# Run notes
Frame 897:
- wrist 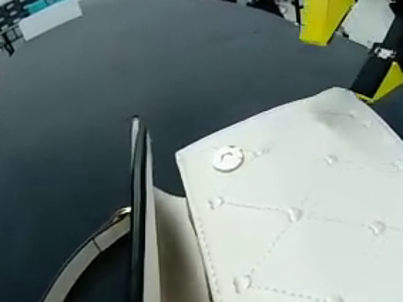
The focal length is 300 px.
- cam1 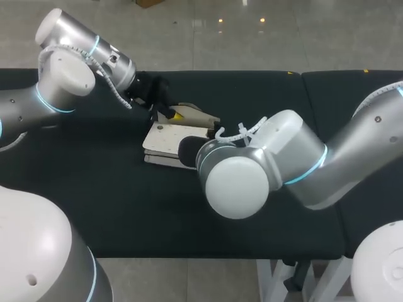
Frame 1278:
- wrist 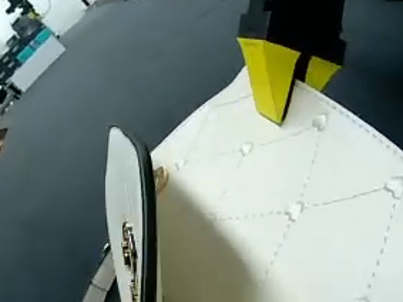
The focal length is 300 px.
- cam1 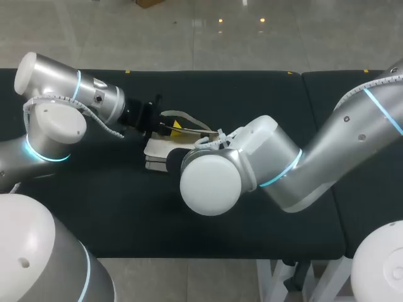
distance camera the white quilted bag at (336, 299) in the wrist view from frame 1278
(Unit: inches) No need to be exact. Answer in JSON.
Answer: {"answer_in": 3}
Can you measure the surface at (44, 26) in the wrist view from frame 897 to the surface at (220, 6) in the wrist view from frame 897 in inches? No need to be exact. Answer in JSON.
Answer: {"answer_in": 40}
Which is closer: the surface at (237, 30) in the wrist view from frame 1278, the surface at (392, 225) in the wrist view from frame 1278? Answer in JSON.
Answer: {"answer": "surface at (392, 225) in the wrist view from frame 1278"}
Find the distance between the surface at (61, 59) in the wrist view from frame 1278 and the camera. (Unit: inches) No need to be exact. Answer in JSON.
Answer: {"answer_in": 47}
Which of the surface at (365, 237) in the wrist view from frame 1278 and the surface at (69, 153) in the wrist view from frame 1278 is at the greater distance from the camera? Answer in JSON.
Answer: {"answer": "surface at (69, 153) in the wrist view from frame 1278"}
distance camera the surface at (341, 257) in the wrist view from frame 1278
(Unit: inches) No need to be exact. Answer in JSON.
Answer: {"answer_in": 4}
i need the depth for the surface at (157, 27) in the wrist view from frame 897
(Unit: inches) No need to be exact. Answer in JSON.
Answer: {"answer_in": 26}
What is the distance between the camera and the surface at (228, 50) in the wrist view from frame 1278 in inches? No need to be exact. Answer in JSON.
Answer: {"answer_in": 13}
